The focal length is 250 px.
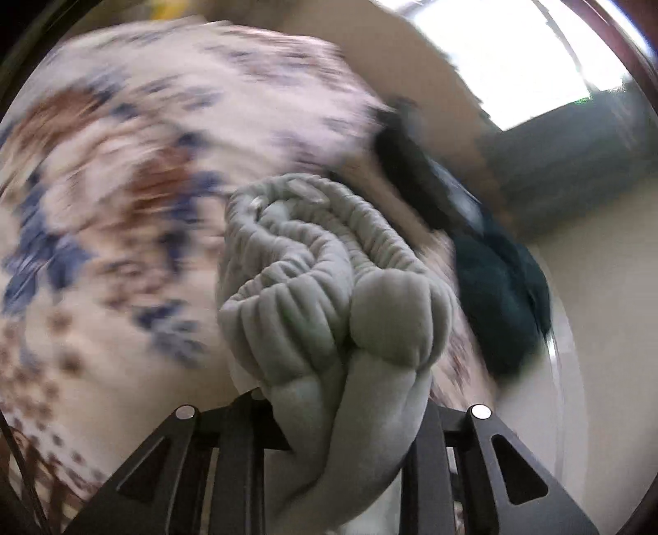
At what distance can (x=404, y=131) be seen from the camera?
13.48 inches

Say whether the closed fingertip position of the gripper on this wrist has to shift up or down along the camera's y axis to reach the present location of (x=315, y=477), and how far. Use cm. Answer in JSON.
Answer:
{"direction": "down", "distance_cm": 3.0}

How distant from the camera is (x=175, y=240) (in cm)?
20.0

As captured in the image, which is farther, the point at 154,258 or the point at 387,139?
the point at 387,139

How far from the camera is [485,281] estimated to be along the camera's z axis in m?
0.692

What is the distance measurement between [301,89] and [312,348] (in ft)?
2.189

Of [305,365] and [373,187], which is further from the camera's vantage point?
[373,187]

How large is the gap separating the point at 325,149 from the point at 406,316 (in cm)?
48.2

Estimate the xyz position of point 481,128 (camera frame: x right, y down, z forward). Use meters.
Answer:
(0.943, -0.939, 1.132)

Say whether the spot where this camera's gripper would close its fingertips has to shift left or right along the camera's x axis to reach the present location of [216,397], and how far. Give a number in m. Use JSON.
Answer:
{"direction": "left", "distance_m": 0.097}

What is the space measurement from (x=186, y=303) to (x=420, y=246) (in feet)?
1.526

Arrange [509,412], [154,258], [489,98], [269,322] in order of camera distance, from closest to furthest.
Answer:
[269,322], [154,258], [509,412], [489,98]

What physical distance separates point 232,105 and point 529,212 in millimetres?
1771

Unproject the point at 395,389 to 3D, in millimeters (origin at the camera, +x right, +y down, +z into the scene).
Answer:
(17, 29, 60)

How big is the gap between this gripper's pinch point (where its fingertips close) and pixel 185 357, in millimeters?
132

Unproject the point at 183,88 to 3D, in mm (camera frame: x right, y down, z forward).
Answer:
(-218, -283, 239)

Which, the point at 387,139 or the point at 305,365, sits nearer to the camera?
the point at 305,365

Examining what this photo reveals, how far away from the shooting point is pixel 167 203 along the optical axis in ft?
0.661

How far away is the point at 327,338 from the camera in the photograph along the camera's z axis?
6.8cm

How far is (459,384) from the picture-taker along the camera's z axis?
56.7 centimetres

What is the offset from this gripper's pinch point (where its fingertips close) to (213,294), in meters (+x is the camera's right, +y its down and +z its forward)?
(-0.109, -0.020, 0.085)

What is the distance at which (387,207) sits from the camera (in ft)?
1.473

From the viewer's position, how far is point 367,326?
6.6 cm

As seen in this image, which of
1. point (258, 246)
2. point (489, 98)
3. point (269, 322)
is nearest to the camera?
point (269, 322)

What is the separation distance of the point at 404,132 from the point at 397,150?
0.118ft

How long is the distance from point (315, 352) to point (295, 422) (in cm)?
2.2

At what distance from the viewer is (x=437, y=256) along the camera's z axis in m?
0.729
